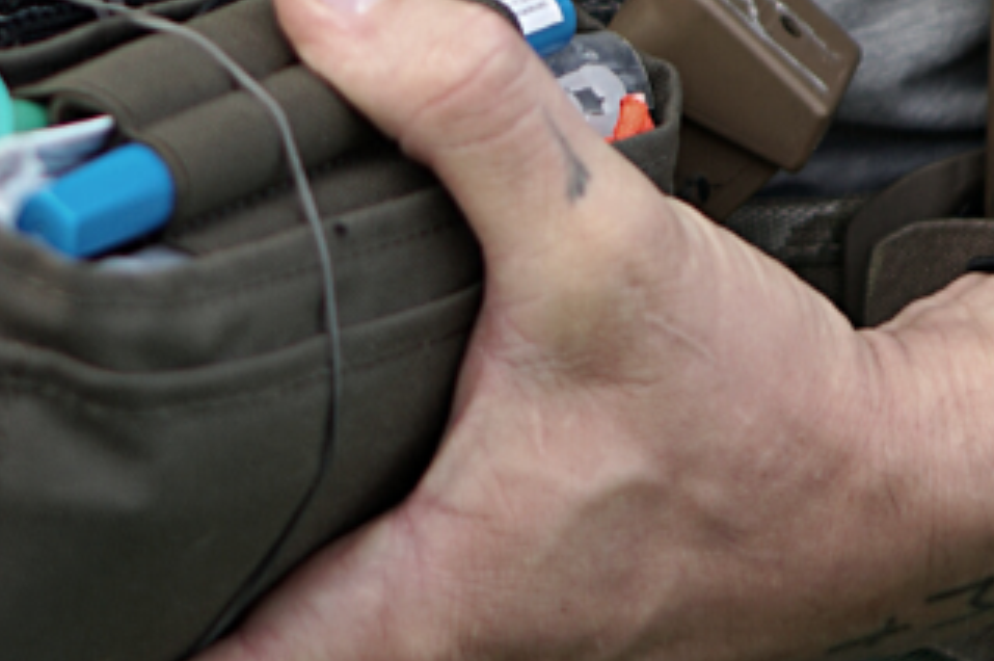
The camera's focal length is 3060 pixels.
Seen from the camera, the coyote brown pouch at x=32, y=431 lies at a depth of 42.7 centimetres.
